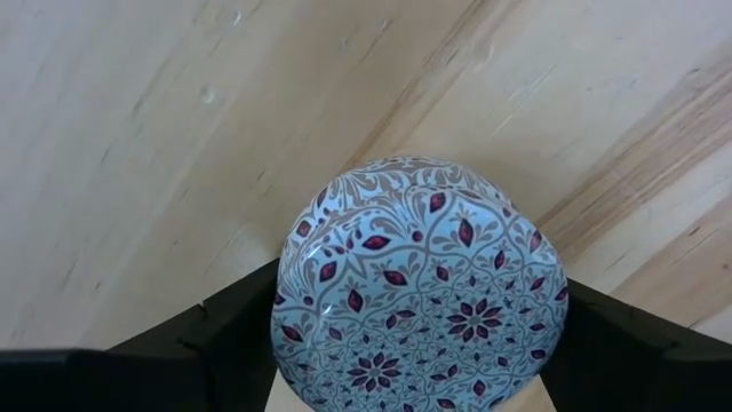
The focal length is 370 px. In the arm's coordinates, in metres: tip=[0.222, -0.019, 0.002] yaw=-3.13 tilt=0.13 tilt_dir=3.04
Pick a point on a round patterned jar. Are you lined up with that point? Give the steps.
Round patterned jar: at (423, 285)
Going straight down, the gripper lands at: (403, 274)
Error right in the image ≈ -0.005 m, ignoring height (the point only appears right of the landing spot because of the viewpoint)
Error up in the image ≈ 0.020 m, ignoring height (the point only appears below the landing spot because of the viewpoint)
Image right, in the arm's axes = (cos(yaw), sin(yaw)) = (cos(-3.13), sin(-3.13)) = (-1.000, -0.012)
Image up, in the arm's axes = (-sin(yaw), cos(yaw)) = (0.012, -1.000)
Move = error right · image right + error up · image up = -0.005 · (-1.000, -0.012) + 0.020 · (0.012, -1.000) = (0.005, -0.020) m
New position = tip + move = (0.222, -0.019) + (0.005, -0.020) = (0.227, -0.039) m
Distance to move = √(0.005² + (-0.020)²) = 0.021 m
Lined up (within 0.02 m)? 0.021 ≥ 0.02, so no
